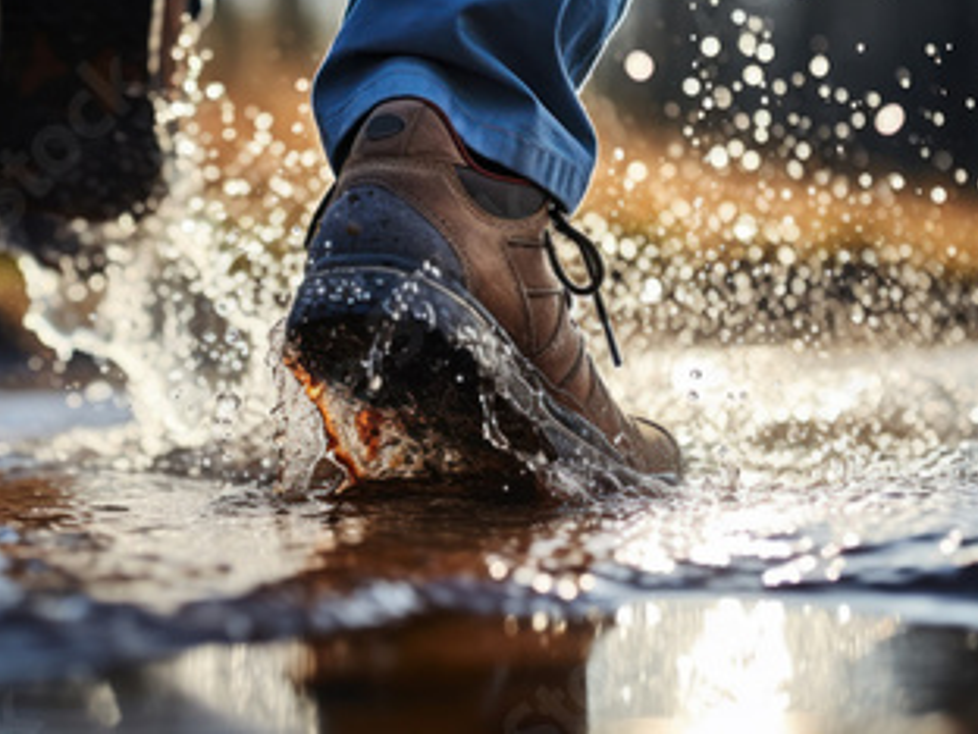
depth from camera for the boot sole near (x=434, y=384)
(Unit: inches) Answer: 39.1in
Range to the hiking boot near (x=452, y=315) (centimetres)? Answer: 99.2cm
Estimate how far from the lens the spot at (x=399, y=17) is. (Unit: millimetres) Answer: 1068mm
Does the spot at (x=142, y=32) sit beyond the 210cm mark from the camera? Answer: no
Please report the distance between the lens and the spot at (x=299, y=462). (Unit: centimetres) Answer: 108.4cm
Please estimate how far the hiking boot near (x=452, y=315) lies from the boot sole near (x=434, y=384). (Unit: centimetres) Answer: 3.5cm
